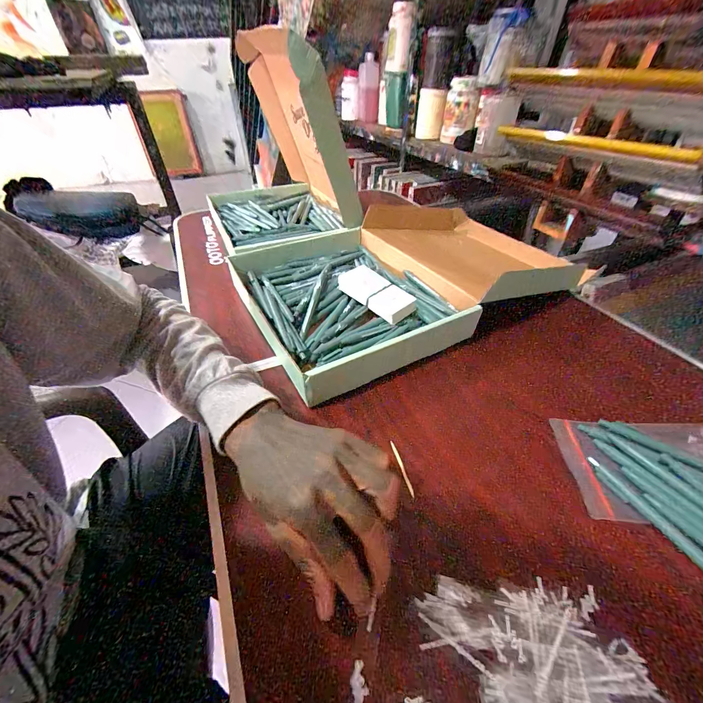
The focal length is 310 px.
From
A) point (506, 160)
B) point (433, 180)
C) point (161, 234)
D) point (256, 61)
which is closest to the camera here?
point (256, 61)

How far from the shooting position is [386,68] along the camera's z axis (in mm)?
1132

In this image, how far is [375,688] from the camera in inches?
7.86

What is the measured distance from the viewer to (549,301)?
1.457ft

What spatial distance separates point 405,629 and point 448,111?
1.188 m

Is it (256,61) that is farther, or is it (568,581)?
(256,61)

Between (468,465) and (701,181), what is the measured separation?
0.717 meters

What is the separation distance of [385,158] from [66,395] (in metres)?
1.243

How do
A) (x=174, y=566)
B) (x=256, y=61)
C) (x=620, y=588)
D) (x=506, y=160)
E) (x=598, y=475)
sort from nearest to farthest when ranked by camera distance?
1. (x=620, y=588)
2. (x=598, y=475)
3. (x=174, y=566)
4. (x=256, y=61)
5. (x=506, y=160)

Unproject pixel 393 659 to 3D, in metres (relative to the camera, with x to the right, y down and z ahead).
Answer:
(0.027, 0.203, 0.207)

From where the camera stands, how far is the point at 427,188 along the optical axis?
1048 millimetres

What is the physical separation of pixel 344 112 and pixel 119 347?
1.615 metres

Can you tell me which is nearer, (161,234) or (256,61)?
(256,61)

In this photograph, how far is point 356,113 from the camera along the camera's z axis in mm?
1420

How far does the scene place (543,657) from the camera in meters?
0.207

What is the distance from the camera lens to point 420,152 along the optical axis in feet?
3.485

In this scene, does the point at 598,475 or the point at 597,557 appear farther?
the point at 598,475

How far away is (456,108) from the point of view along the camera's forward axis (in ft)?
2.981

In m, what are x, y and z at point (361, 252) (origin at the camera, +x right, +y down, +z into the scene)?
(0.018, -0.180, 0.571)

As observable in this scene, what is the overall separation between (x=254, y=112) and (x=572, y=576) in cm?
260.1

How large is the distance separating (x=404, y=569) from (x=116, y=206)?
6.203 feet

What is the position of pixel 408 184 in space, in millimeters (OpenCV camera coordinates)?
(202, -590, 1110)

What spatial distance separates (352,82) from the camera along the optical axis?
49.21 inches
